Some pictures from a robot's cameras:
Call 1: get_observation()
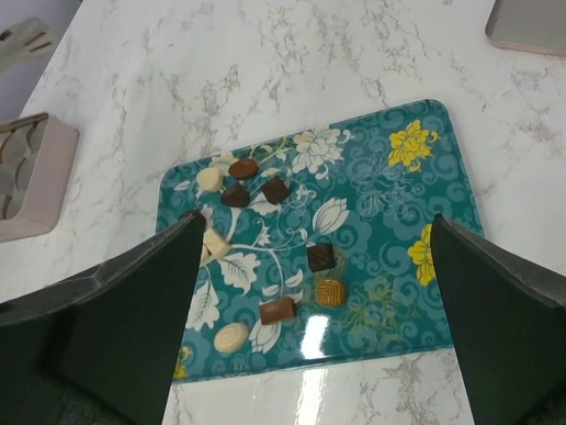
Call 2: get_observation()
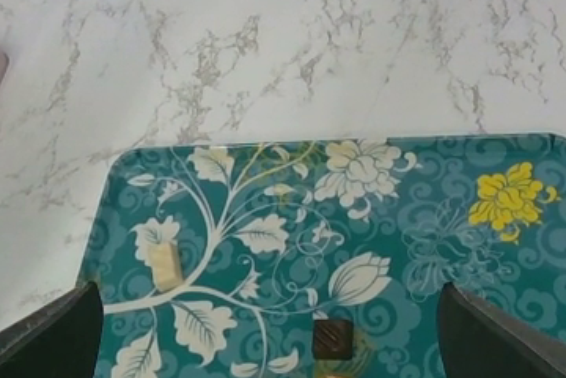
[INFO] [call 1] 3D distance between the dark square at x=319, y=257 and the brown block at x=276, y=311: 2.8 inches.
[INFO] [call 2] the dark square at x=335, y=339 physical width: 1.0 inches.
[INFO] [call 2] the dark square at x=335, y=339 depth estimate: 16.3 inches.
